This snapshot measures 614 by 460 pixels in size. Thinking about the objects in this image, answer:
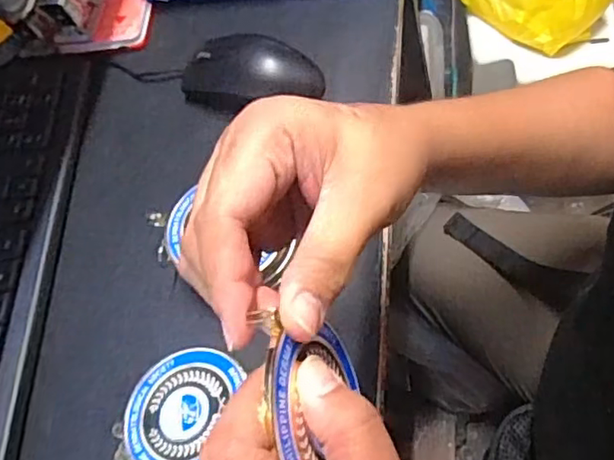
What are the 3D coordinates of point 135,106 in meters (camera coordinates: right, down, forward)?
(-0.134, -0.105, 0.516)

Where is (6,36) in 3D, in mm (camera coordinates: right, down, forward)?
(-240, -165, 542)

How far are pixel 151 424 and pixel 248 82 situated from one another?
249 mm

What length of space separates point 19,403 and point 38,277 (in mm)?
83

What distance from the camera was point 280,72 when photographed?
0.465 m

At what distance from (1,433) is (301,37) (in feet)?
1.149

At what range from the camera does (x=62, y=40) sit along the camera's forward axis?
0.552 metres

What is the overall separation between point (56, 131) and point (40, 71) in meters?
0.067

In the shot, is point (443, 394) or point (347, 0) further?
point (443, 394)

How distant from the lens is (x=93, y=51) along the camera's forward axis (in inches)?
21.49

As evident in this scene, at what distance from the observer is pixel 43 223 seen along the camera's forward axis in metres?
0.471

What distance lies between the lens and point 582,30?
72.3 cm

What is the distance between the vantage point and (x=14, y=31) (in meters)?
0.546

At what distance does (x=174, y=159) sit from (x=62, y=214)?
3.44 inches

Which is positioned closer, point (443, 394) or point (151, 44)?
point (151, 44)

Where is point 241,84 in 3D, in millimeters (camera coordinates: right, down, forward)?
(-45, -115, 465)

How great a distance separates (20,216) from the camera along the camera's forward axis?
47.2cm

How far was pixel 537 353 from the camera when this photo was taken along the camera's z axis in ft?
1.705

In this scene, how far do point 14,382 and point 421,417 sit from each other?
2.030ft

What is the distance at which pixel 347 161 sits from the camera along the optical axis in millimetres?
219
